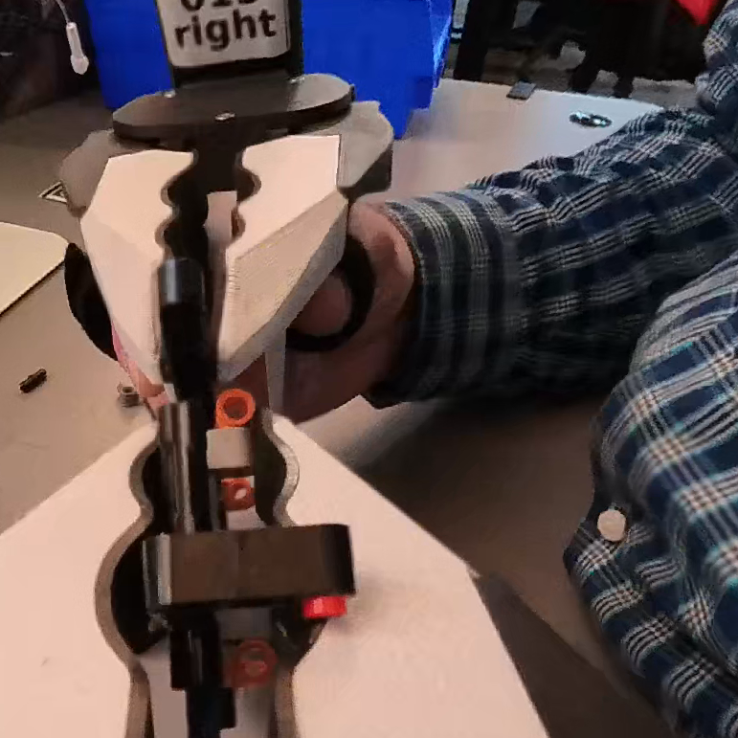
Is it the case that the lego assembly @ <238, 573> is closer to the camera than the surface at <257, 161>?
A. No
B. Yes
B.

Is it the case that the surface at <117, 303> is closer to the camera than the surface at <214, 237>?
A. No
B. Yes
B.

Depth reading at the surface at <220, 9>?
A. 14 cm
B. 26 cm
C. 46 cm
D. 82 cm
B.

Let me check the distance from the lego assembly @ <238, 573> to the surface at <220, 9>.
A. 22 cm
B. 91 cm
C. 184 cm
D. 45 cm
A.

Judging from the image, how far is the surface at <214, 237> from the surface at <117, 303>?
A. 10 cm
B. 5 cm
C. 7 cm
C.

